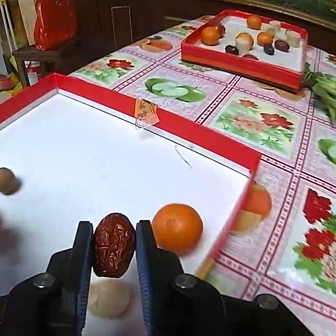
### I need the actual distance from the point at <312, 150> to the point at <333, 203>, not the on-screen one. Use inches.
It comes to 2.8 inches.

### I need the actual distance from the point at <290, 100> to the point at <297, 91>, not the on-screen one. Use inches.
It comes to 1.6 inches.

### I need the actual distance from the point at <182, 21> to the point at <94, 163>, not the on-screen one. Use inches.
It comes to 49.5 inches.

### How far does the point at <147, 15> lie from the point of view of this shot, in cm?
Its depth is about 129.1 centimeters.

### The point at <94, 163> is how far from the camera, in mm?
Depth: 238 millimeters.

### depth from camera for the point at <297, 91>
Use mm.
Roughly 376 millimeters from the viewpoint.

